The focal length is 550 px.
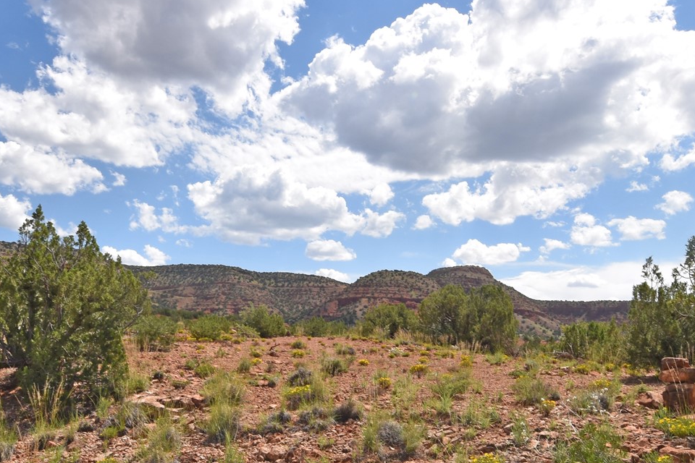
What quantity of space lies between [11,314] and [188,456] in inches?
169

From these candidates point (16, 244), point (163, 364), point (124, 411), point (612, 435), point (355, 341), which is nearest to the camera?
point (612, 435)

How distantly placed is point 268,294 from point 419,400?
228 feet

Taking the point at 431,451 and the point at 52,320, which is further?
the point at 52,320

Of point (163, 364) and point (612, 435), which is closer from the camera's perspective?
point (612, 435)

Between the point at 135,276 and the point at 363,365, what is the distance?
519 cm

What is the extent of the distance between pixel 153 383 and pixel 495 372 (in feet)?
23.5

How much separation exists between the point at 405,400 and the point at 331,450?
2.10 m

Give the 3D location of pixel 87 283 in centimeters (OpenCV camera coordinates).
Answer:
(-446, 99, 913)

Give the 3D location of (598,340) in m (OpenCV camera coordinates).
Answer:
(7.55, 3.51, 16.84)

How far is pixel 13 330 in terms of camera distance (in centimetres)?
868

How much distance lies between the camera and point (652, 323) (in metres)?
14.6

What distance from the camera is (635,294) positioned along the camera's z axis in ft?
50.4

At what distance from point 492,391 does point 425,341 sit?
9.13m

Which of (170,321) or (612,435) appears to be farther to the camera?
(170,321)

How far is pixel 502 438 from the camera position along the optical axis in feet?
22.7

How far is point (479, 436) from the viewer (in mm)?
7082

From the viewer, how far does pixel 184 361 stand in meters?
11.9

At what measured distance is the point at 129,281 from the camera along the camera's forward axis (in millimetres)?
10007

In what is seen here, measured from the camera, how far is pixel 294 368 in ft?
38.7

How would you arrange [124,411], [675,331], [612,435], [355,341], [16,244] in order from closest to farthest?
[612,435], [124,411], [16,244], [675,331], [355,341]

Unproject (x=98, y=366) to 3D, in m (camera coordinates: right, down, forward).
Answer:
(-4.35, 2.42, 9.11)

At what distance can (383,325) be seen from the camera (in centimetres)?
2408
